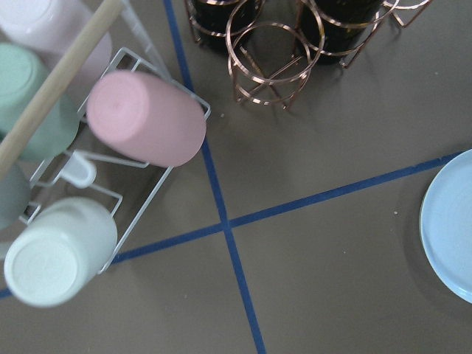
- I'm curious how long the white cup located at x=68, y=243 is.
- about 0.099 meters
- Grasp planning: width of the white cup located at x=68, y=243?
- about 0.059 meters
